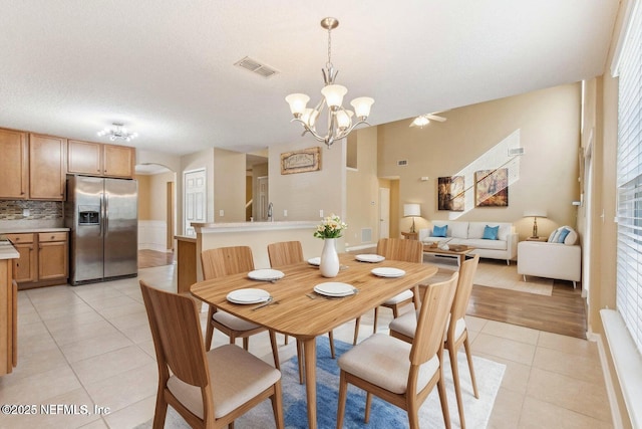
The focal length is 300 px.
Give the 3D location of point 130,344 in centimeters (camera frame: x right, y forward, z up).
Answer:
(-165, 262, -112)

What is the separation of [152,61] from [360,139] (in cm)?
660

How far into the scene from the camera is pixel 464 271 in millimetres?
1636

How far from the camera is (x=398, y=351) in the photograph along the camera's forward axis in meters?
1.50

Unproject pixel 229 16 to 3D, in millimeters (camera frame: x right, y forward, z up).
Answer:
(-558, 1837, 1202)

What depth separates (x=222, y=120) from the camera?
3.99m

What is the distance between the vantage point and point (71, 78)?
106 inches

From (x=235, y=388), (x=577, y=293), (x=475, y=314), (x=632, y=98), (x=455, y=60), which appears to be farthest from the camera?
(x=577, y=293)

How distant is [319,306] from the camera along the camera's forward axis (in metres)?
1.39

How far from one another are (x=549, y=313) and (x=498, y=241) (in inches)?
135

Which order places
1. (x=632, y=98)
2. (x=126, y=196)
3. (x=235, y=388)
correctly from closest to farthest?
1. (x=235, y=388)
2. (x=632, y=98)
3. (x=126, y=196)

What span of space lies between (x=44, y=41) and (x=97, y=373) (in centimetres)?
236

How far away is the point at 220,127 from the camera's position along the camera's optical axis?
434 centimetres

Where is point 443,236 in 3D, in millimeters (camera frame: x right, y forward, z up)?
(2993, 7355, -538)

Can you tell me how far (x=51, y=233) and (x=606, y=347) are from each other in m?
6.55

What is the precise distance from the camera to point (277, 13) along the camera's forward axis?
1.81m

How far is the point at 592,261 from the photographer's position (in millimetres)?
2576

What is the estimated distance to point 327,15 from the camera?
1830mm

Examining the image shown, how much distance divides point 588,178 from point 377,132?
5993 millimetres

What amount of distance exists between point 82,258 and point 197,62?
3969 millimetres

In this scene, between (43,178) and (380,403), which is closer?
(380,403)

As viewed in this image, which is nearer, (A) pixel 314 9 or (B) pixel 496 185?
(A) pixel 314 9
